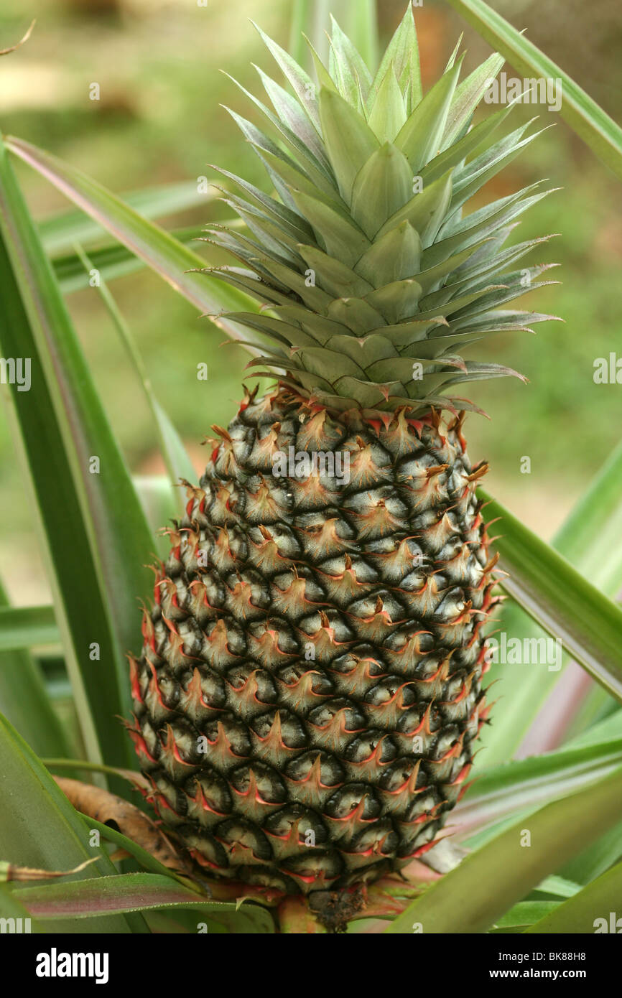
Query: Give me a length estimate for the pineapple @ (342, 487).
Result: It comes to about 0.320 m.
